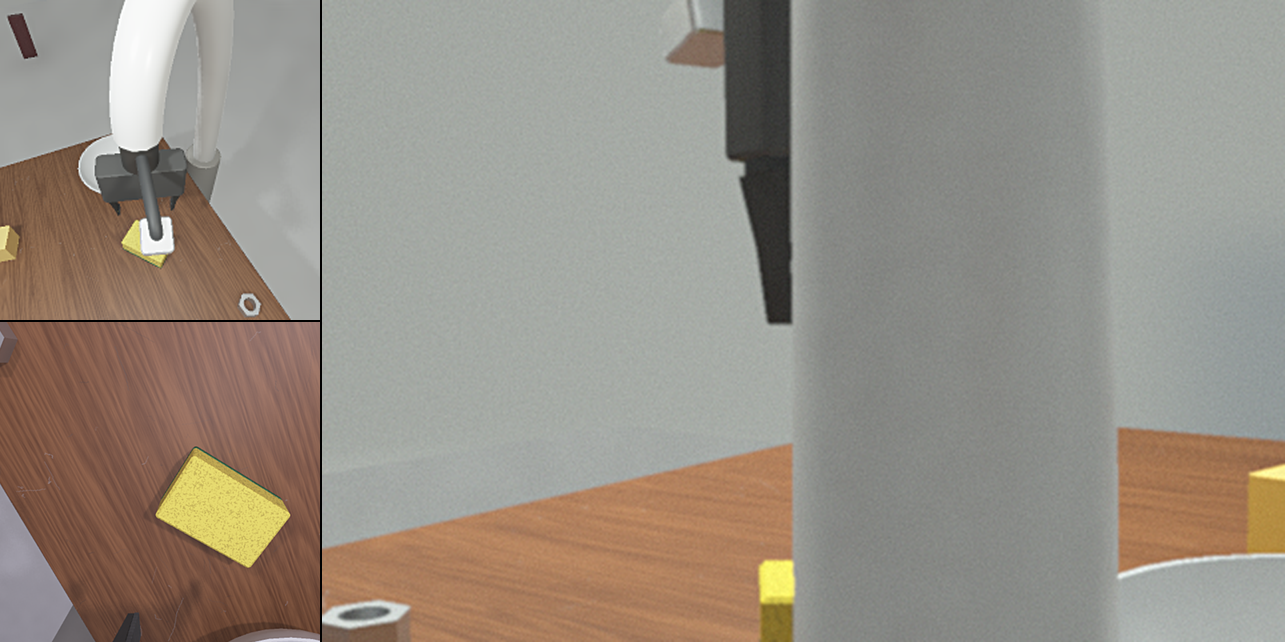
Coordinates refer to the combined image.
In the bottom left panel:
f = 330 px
the sponge @ <222, 508> depth value: 9.4 inches.
the spot at pixel <277, 427> depth value: 9.7 inches.
the spot at pixel <207, 518> depth value: 9.5 inches.
